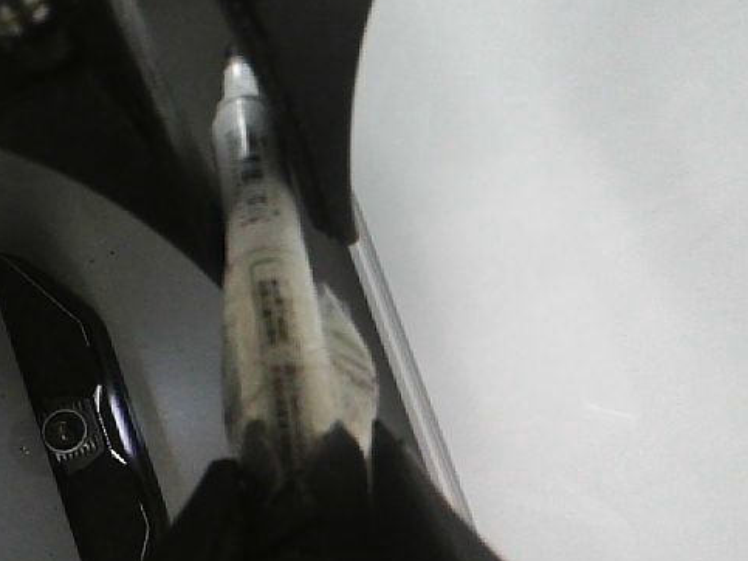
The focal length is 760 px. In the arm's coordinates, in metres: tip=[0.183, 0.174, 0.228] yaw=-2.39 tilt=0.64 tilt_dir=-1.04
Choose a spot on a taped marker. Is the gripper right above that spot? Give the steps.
Taped marker: at (267, 292)
Spot straight below the gripper: (319, 514)
Offset right in the image: about -0.008 m
Offset up in the image: about 0.037 m
Image right, in the arm's axes = (cos(yaw), sin(yaw)) = (cos(-2.39), sin(-2.39)) = (-0.731, -0.683)
Image up, in the arm's axes = (-sin(yaw), cos(yaw)) = (0.683, -0.731)
Move = offset right * image right + offset up * image up = -0.008 * (-0.731, -0.683) + 0.037 * (0.683, -0.731) = (0.031, -0.022) m
Goal = tip + move = (0.183, 0.174) + (0.031, -0.022) = (0.214, 0.152) m
Distance to move = sqrt(0.031^2 + (-0.022)^2) = 0.038 m
Lined up (within 0.02 m)? 0.038 >= 0.02, so no
